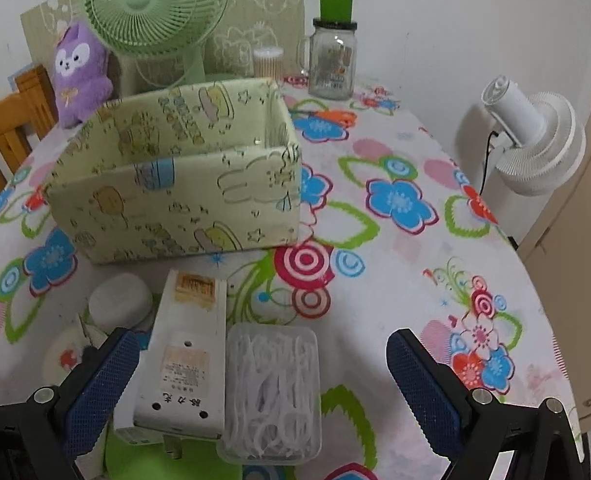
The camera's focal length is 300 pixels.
Question: How far is the green lid seen at 336,8 to the flat green disc seen at 172,473 (cm)?
Answer: The vector from the green lid seen at 336,8 to the flat green disc seen at 172,473 has a length of 55.7 centimetres.

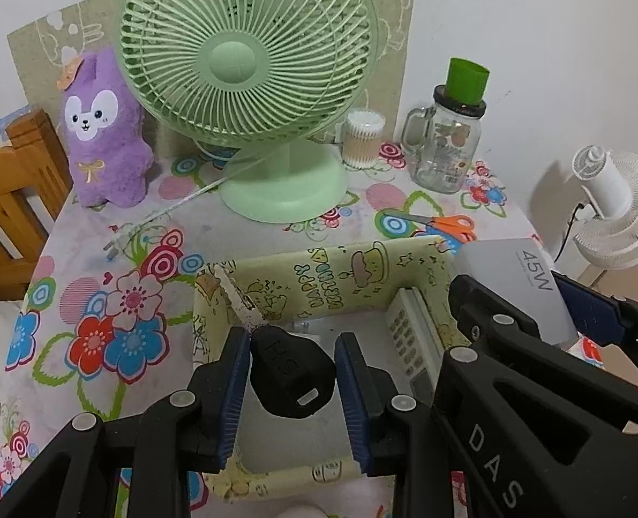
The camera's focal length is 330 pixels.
Question: How far is the green fan seen at 248,66 to the point at 77,33 (cm)?
Answer: The vector from the green fan seen at 248,66 to the point at 77,33 has a length of 32.7 centimetres.

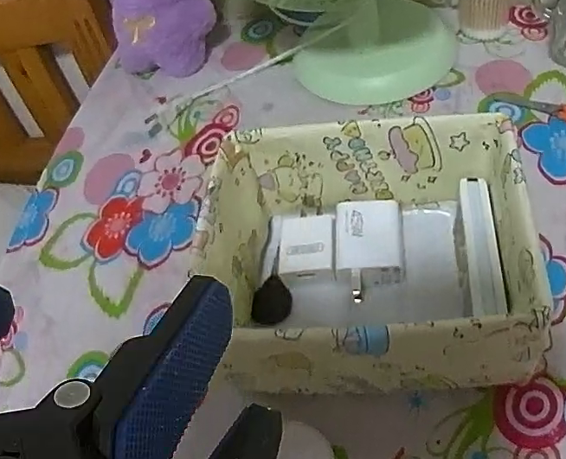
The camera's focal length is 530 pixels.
Question: How far is the point at 258,92 to the yellow box seen at 393,357 (cm)?
Answer: The vector from the point at 258,92 to the yellow box seen at 393,357 has a length of 35.0 centimetres.

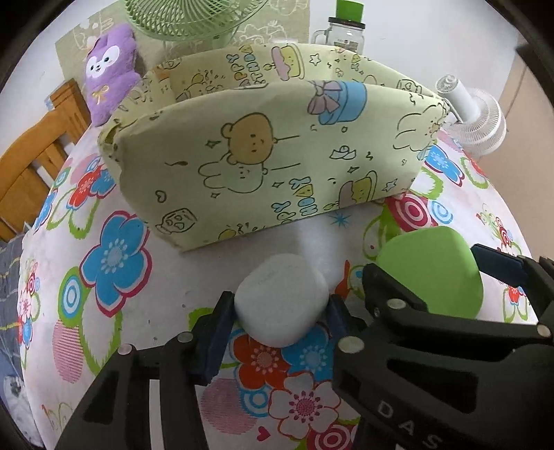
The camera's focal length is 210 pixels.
Question: How far is the pale yellow cartoon-print storage box seen at 263,145 to the point at 192,225 (cm)?
Answer: The vector from the pale yellow cartoon-print storage box seen at 263,145 to the point at 192,225 has a length of 6.0 centimetres.

